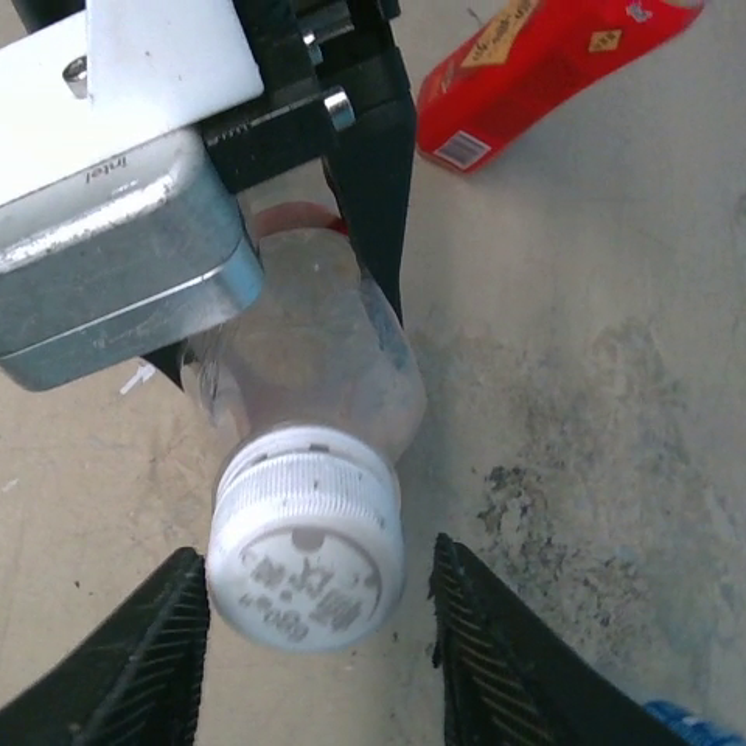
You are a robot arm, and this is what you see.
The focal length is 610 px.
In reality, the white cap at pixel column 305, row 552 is 29 mm wide.
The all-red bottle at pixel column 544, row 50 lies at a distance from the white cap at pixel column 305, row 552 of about 305 mm.
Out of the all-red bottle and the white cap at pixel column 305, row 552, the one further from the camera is the all-red bottle.
